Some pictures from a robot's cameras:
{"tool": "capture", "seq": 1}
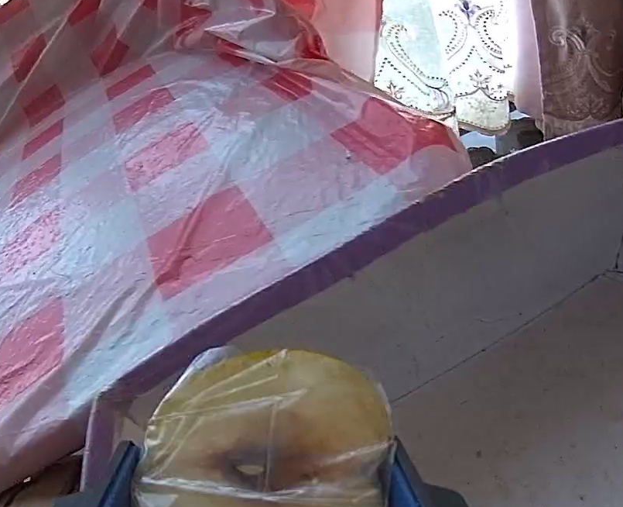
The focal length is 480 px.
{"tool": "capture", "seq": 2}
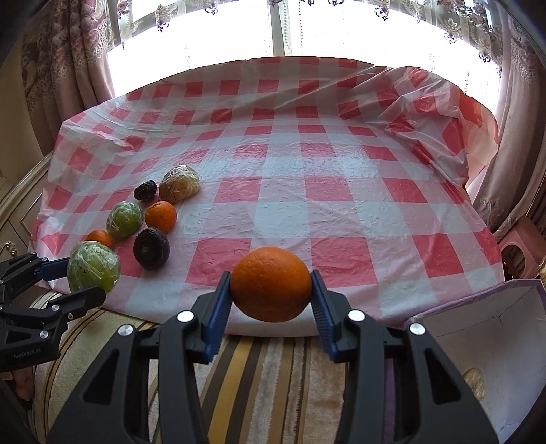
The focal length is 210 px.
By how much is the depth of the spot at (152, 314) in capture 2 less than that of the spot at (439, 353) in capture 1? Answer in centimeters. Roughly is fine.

10

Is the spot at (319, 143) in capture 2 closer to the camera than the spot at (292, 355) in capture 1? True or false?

false

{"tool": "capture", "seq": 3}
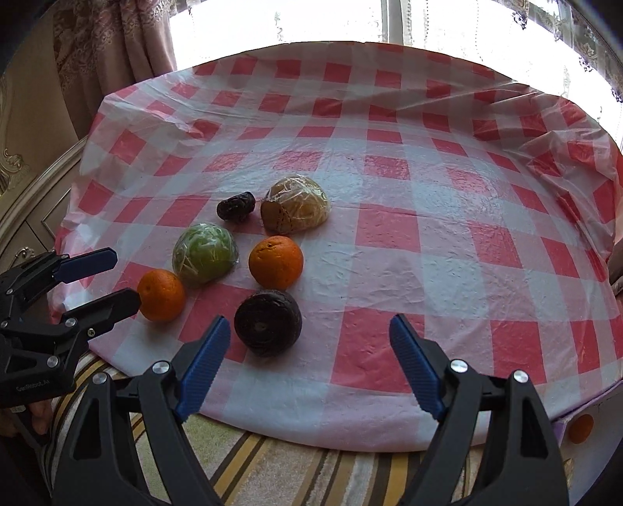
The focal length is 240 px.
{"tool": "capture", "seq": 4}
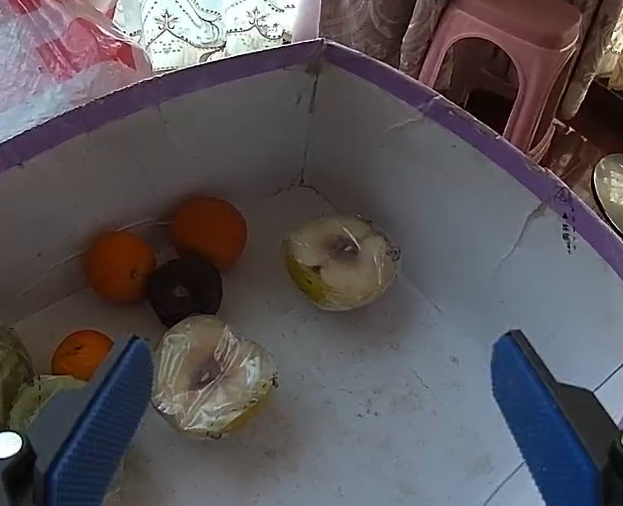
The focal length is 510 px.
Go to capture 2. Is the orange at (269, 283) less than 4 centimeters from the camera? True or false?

false

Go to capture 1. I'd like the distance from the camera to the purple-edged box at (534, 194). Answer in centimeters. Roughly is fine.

21

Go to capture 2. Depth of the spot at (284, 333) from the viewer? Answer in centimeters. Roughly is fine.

14

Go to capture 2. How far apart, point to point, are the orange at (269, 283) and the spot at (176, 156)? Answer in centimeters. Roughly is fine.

37

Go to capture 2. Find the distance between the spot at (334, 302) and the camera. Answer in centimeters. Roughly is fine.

9

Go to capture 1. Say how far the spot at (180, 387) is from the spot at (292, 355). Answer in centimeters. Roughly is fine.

3

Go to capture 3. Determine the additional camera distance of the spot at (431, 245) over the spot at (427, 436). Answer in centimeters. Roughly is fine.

9

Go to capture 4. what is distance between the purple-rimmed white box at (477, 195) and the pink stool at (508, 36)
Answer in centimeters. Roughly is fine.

81

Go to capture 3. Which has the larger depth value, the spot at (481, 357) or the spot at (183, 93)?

spot at (183, 93)

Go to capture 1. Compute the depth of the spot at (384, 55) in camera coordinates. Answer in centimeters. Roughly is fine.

99

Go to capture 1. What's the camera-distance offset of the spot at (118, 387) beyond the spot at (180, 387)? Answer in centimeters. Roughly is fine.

5

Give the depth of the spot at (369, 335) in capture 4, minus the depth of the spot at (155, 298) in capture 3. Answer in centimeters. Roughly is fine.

15

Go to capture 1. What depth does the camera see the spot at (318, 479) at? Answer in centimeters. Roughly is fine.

10

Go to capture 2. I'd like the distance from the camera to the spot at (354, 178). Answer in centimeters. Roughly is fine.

27

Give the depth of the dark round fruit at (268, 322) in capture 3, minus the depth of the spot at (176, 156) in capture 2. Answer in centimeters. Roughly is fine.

-24

